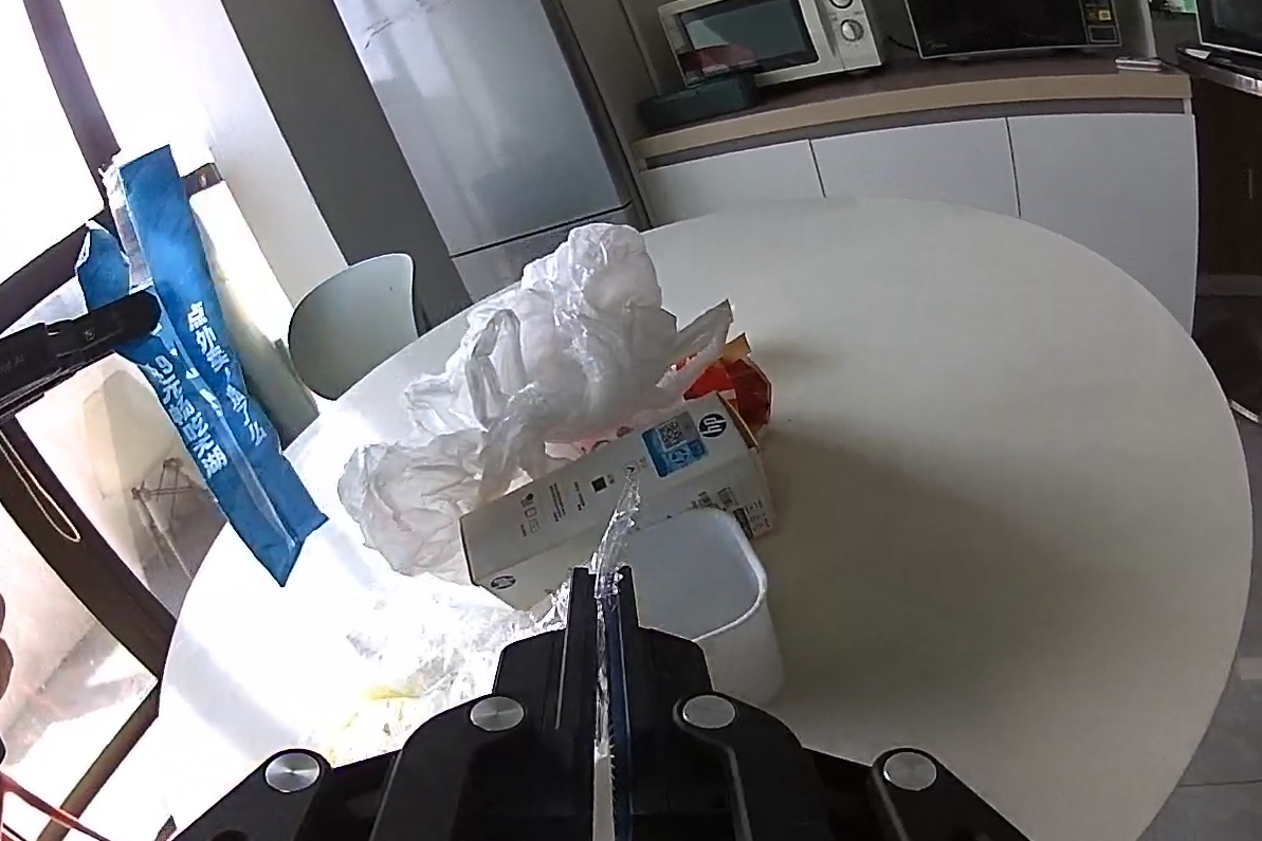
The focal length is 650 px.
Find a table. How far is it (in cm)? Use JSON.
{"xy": [1022, 438], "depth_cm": 27.8}
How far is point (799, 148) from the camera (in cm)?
114.0
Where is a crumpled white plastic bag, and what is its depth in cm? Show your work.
Position in the image: (554, 364)
Endpoints: (361, 530), (660, 289)
Span in pixels = sqrt((660 - 361)**2 + (530 - 289)**2) = 384 px
True span ~ 15.6 cm
Distance = focal length * true span / span in pixels = 650 * 15.6 / 384 = 26.4 cm
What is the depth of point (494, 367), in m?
0.262
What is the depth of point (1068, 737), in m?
0.159
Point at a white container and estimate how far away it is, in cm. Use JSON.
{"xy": [731, 597], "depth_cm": 23.6}
